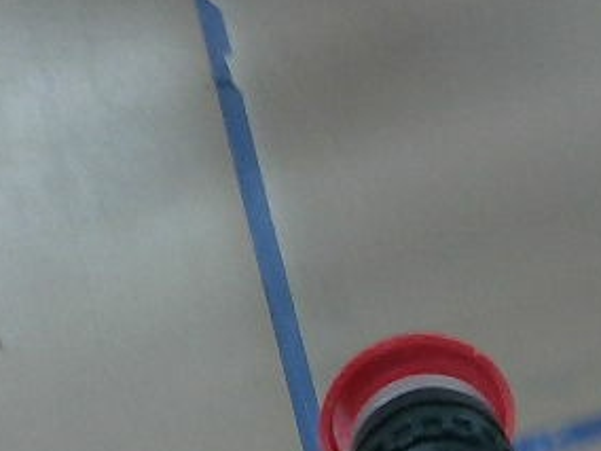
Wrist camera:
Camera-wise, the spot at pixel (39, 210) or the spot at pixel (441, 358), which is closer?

The spot at pixel (441, 358) sits closer.

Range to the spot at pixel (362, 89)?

The spot at pixel (362, 89) sits about 40.8 cm away.

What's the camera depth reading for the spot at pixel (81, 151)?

Estimated at 41.0 cm.

